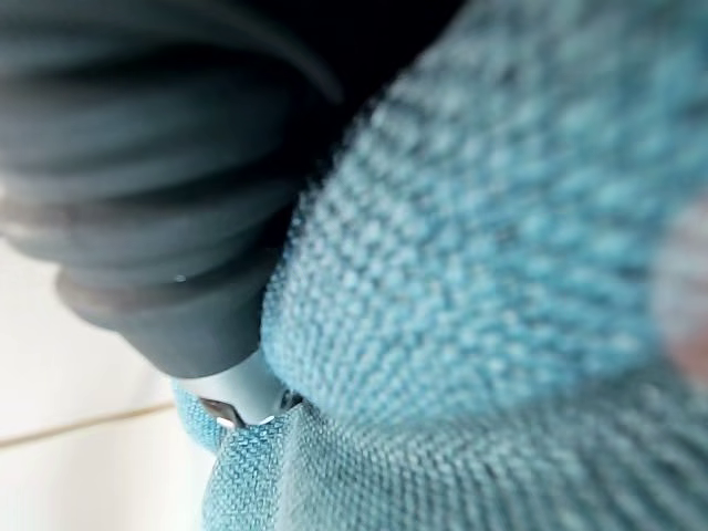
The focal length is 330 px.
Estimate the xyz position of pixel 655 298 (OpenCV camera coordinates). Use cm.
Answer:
(3.0, 0.2, 3.2)

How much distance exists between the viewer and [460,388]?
0.147 feet

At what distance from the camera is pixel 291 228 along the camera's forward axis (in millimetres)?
64

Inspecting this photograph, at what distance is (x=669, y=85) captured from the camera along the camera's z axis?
0.029m

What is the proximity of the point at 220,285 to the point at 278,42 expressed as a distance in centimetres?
4.1

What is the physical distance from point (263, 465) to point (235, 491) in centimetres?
1.7

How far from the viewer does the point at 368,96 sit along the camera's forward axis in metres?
0.046

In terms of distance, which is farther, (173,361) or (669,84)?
(173,361)

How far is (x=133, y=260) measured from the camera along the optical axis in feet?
0.175

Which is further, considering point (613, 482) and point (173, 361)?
point (173, 361)

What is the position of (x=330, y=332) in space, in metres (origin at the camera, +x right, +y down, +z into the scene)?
(-0.003, 0.009, 0.057)

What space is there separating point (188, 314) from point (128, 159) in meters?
0.031

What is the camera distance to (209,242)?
0.055 m

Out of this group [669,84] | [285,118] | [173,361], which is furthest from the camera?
[173,361]

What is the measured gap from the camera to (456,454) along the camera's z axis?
0.046 meters

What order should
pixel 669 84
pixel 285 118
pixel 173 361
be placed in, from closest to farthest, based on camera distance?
pixel 669 84
pixel 285 118
pixel 173 361

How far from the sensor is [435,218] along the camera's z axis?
0.043 m

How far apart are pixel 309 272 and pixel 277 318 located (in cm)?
1.6

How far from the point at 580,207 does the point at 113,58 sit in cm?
5.3

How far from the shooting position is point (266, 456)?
9.0 centimetres

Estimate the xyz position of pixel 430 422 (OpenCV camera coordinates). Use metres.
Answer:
(0.012, 0.021, 0.049)

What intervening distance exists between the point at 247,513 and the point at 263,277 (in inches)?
2.72

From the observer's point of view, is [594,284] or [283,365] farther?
[283,365]
